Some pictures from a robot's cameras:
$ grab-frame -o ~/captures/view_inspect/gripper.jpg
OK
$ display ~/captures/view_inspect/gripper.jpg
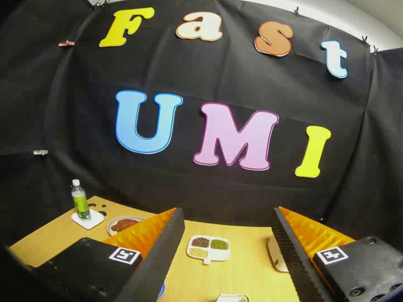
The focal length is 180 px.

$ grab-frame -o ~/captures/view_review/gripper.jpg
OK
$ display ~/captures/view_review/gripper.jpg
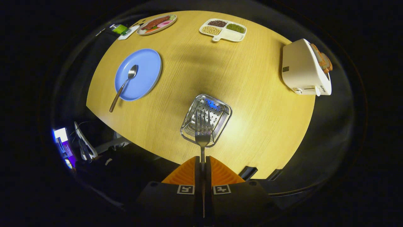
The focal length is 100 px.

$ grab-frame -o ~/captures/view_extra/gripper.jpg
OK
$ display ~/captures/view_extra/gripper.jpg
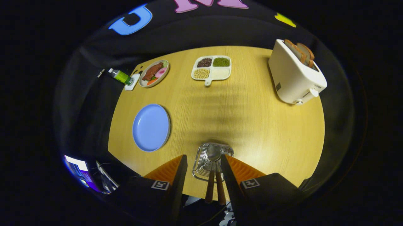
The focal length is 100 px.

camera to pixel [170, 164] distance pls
The depth is 10.7 cm.
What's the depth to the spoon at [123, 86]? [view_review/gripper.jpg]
The camera is 26.5 cm from the spoon at [123, 86].
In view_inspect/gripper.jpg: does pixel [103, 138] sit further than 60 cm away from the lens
yes
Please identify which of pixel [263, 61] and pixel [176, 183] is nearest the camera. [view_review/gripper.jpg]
Pixel [176, 183], it seems.
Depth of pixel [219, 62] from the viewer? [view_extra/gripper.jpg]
Close to 36.8 cm.
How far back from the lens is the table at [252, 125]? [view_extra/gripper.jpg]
About 27.3 cm from the camera.
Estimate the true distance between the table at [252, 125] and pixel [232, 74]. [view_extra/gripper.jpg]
Around 22.9 cm, point to point.
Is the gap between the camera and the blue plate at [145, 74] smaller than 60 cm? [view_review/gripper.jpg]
yes
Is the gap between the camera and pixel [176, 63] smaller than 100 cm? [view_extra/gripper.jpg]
yes
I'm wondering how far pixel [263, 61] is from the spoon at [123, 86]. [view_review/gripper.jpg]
Somewhere around 48.4 cm.
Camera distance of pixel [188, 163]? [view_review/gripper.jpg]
That's 11.5 cm.
